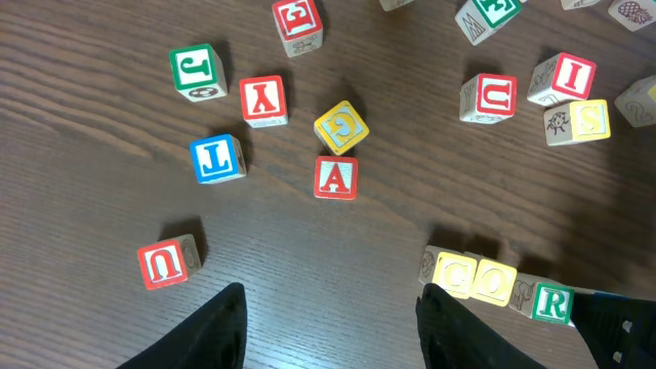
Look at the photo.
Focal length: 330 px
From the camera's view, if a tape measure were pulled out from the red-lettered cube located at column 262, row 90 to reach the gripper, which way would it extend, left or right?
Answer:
Right.
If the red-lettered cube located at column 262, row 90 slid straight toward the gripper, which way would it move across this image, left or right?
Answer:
Right.
